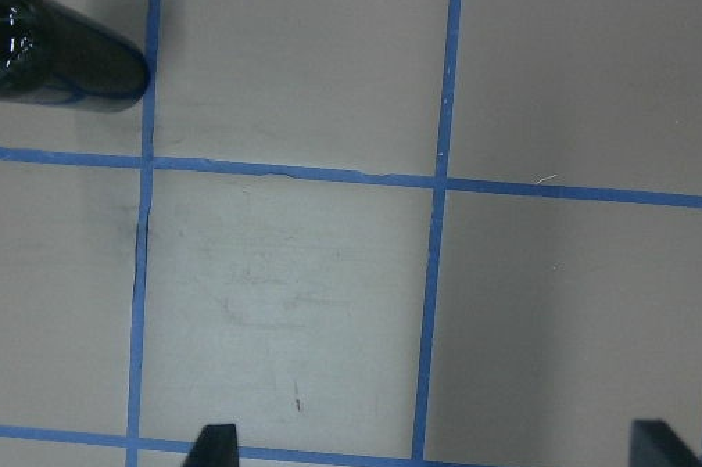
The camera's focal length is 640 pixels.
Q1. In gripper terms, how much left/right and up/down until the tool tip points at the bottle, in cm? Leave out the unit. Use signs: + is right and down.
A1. [-21.7, -12.6]

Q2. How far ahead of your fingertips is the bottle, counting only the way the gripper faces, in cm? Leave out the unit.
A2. 20.5

